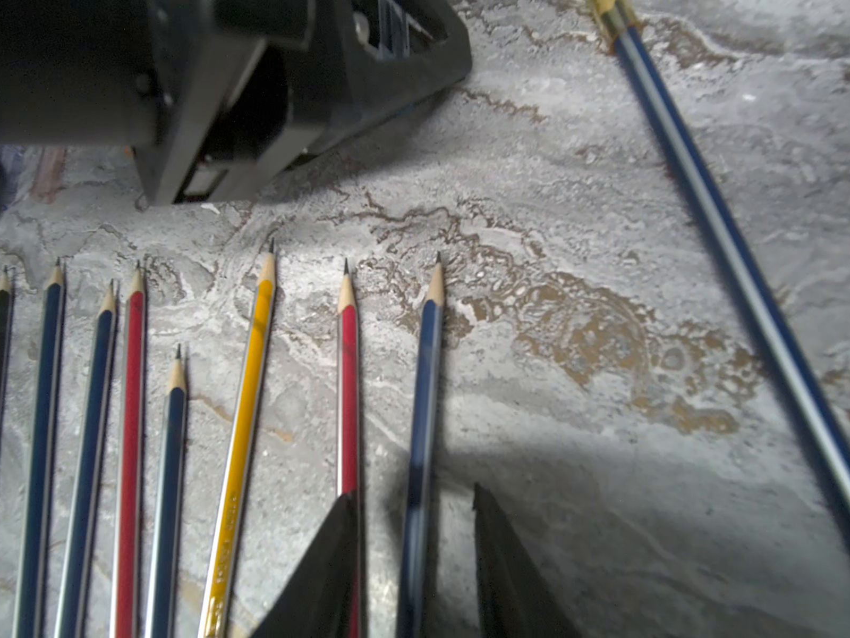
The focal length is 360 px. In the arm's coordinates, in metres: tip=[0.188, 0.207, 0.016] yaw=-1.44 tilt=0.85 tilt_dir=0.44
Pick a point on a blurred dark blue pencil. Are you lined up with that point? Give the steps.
Blurred dark blue pencil: pixel (424, 386)
Where the gripper would land, going straight down: (432, 510)
Gap right in the image ≈ -0.002 m
Gap up in the image ≈ 0.034 m
Image right, in the arm's axes = (cos(yaw), sin(yaw)) = (cos(-1.44), sin(-1.44)) = (0.130, -0.991)
Image up, in the arm's axes = (-sin(yaw), cos(yaw)) = (0.991, 0.130)
Move = gap right × image right + gap up × image up = -0.002 × (0.130, -0.991) + 0.034 × (0.991, 0.130) = (0.033, 0.006) m
New position = tip + move = (0.188, 0.207) + (0.033, 0.006) = (0.221, 0.213) m
Length of the move = √(0.033² + 0.006²) = 0.034 m
Lined up (within 0.02 m)? 0.034 ≥ 0.02, so no
